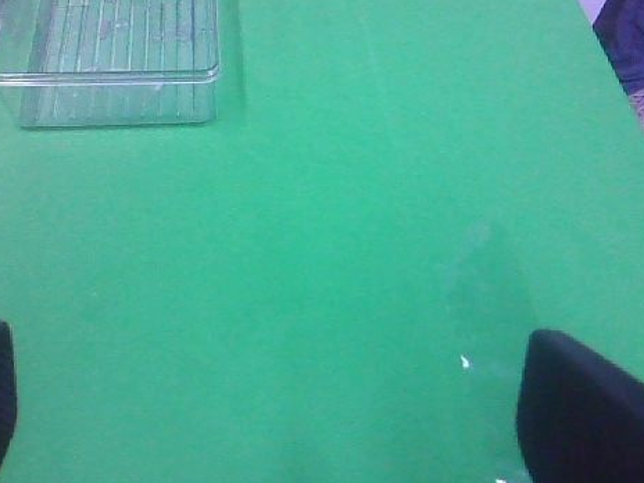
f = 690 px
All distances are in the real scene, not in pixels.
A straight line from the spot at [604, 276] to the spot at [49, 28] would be 38.1 centimeters long.
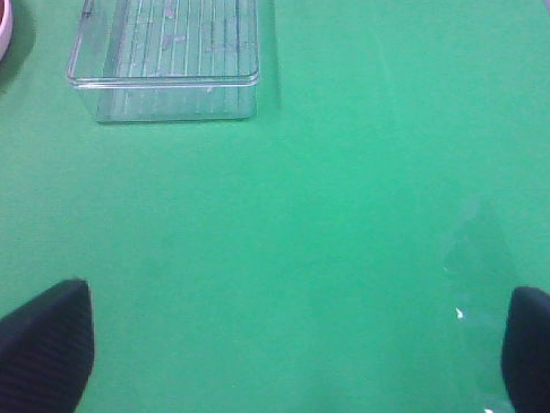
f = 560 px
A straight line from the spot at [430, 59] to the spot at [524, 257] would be 19.1 centimeters long.
